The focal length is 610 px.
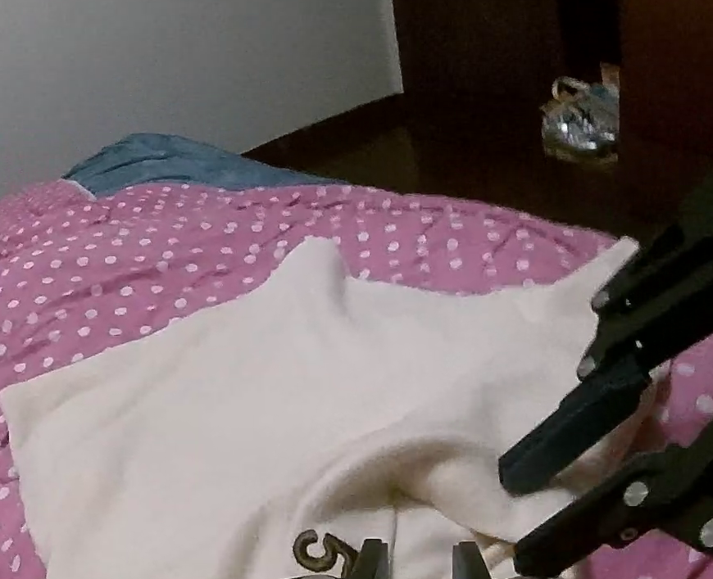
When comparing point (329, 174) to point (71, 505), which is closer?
point (71, 505)

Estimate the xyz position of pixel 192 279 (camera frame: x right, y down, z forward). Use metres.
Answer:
(-0.135, -0.011, 0.490)

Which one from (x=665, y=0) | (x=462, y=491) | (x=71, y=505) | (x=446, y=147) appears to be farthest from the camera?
(x=446, y=147)

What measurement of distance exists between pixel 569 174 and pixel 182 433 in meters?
1.982

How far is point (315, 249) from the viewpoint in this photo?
0.443 meters

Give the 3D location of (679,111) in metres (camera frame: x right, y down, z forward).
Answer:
(0.863, -0.530, 1.463)

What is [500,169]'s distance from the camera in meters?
2.350

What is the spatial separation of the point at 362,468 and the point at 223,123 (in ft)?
8.145

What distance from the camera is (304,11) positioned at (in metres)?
2.544

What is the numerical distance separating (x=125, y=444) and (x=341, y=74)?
8.929 feet

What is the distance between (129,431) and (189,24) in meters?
2.297

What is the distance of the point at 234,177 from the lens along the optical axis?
3.042 ft

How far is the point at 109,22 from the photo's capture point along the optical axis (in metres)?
2.005

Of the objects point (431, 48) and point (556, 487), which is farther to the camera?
point (431, 48)

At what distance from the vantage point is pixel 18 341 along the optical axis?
0.419m

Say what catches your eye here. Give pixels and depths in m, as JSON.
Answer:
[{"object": "blue cloth", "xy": [147, 160], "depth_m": 1.106}]

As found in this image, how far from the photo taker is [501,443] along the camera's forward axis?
207mm

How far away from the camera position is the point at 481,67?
2564mm
